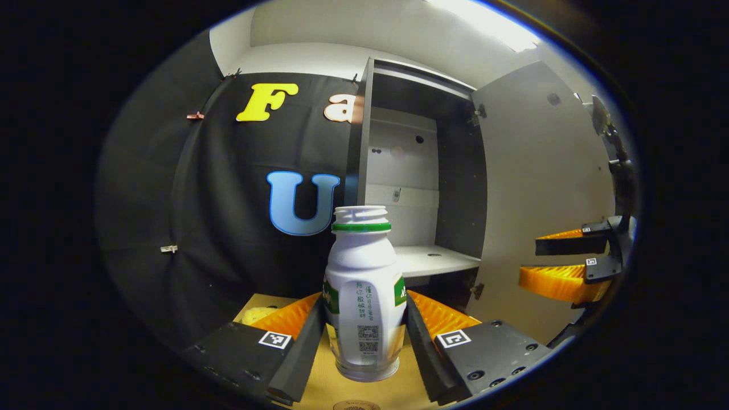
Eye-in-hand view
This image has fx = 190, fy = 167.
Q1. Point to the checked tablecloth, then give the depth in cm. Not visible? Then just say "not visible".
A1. not visible

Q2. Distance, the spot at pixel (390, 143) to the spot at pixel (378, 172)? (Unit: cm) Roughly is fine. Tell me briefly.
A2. Somewhere around 14 cm.

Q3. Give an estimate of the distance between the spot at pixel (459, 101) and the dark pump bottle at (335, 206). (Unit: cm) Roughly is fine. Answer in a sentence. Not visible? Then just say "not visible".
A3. not visible

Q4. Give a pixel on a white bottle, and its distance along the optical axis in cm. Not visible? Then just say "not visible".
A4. (364, 285), 10 cm

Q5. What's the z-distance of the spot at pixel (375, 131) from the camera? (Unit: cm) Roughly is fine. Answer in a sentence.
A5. I'd say 65 cm.

